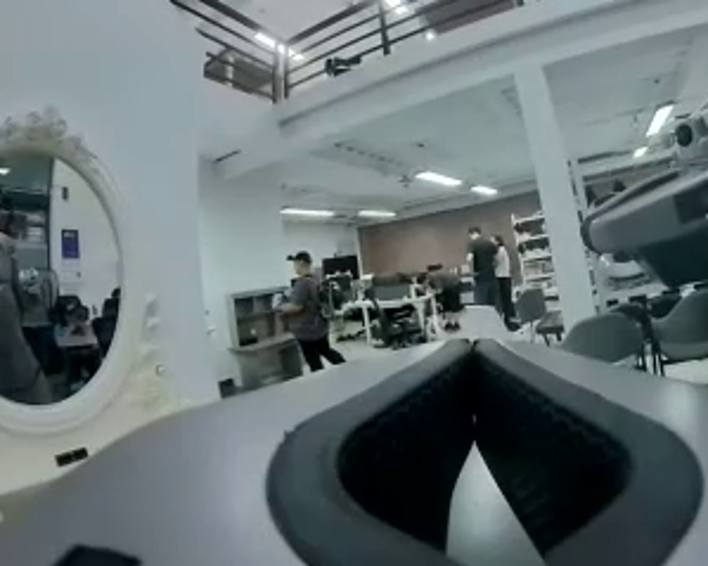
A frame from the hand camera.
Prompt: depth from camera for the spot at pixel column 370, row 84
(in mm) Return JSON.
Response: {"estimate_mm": 2568}

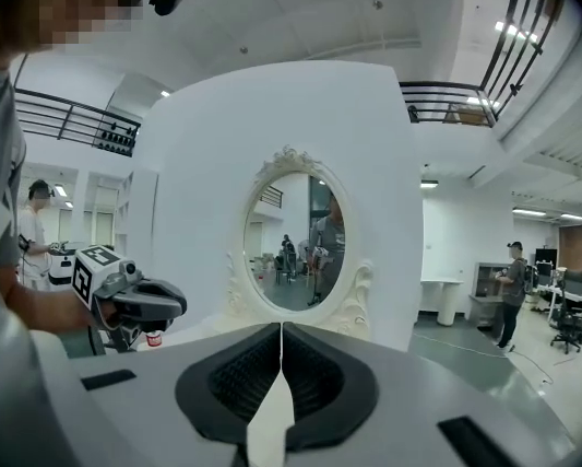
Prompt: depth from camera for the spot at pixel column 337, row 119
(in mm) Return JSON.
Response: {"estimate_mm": 559}

